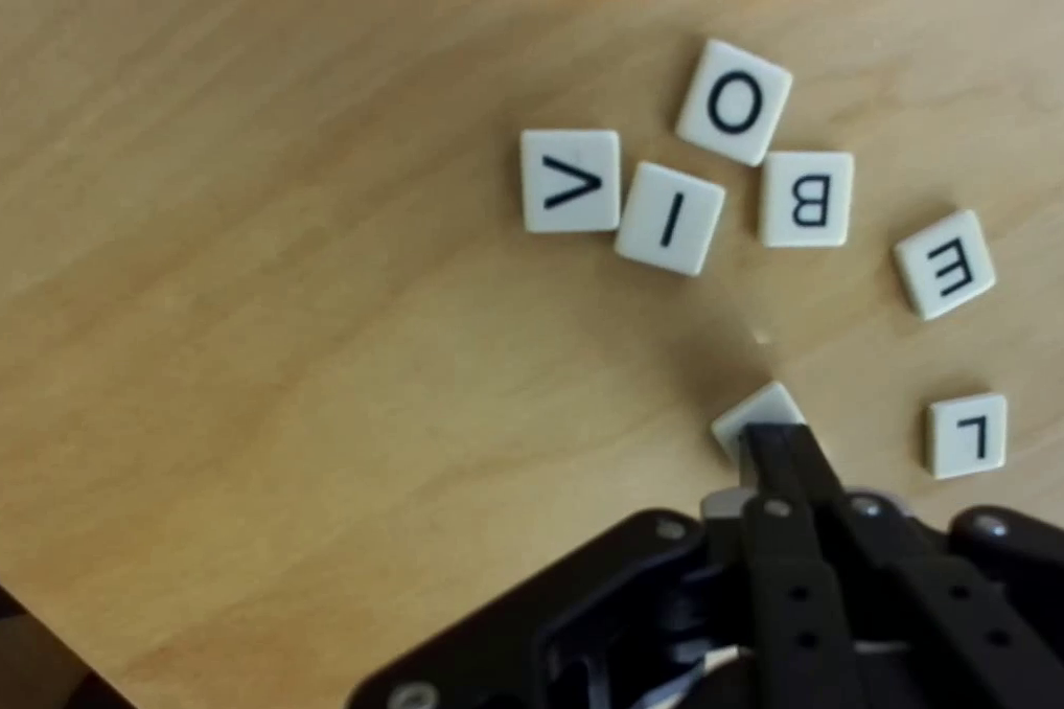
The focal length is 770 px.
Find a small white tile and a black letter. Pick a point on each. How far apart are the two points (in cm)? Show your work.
Small white tile: pixel (743, 85), depth ≈ 14.6 cm
Black letter: pixel (724, 127), depth ≈ 14.8 cm
Difference in the image plane ≈ 0.8 cm
Depth difference = 14.8 − 14.6 = 0.2 cm
Distance = √(difference in the image plane² + depth difference²) = √(0.8² + 0.2²) = 0.8 cm
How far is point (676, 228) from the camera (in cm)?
15.2
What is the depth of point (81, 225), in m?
0.14
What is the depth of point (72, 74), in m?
0.13
